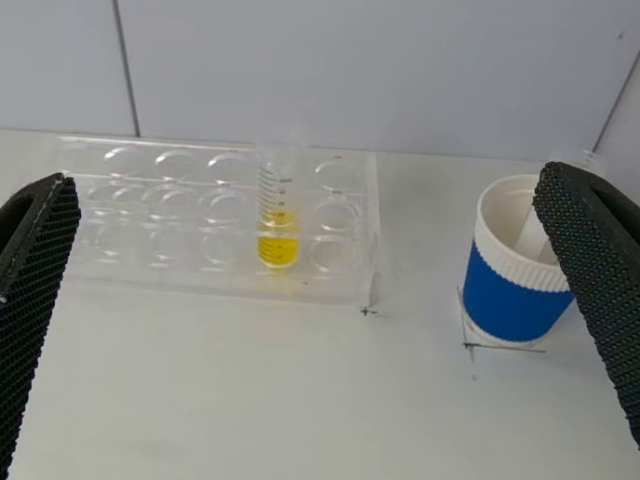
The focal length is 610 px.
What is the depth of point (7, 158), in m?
0.53
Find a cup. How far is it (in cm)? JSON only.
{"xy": [518, 296], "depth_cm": 34.3}
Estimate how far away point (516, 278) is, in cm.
33.4
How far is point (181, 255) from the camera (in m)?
0.42
